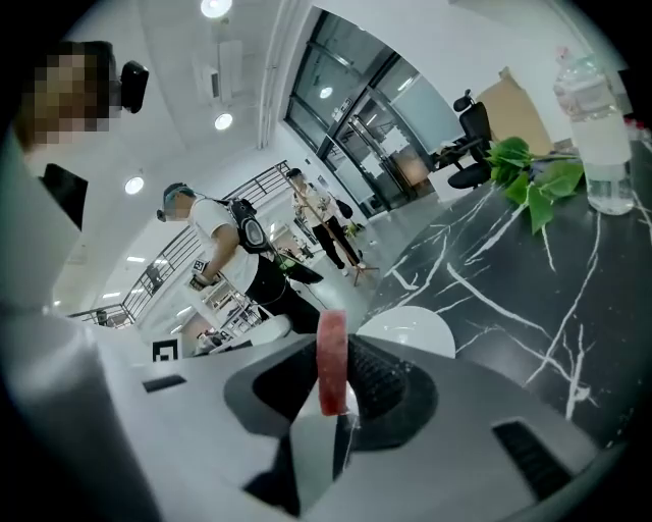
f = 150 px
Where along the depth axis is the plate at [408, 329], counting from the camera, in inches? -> 7.1 in
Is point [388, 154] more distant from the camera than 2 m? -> Yes
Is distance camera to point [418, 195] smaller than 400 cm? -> Yes
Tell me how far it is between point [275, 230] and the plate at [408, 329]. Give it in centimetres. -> 482.9 cm
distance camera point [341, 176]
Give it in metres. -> 4.335 m
